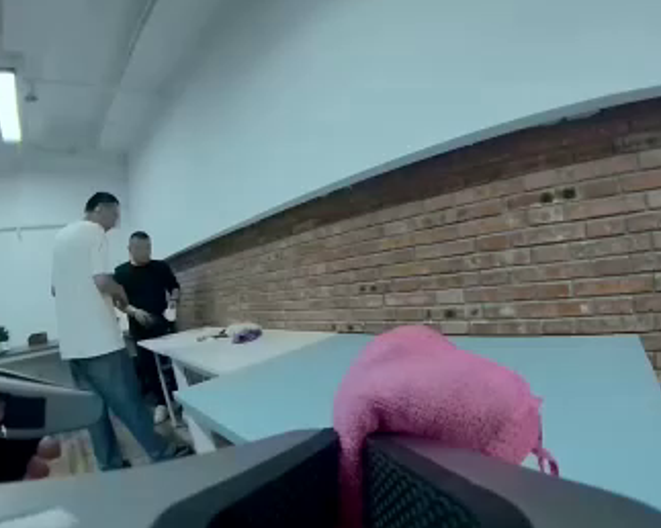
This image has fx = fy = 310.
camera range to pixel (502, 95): 0.8 m.
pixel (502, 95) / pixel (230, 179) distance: 1.5 m.
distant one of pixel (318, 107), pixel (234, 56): Pixel (234, 56).
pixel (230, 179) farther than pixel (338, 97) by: 0.6 m.
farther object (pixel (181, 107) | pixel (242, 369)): Pixel (181, 107).
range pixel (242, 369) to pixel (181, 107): 2.4 m.
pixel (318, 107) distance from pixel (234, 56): 1.0 m.
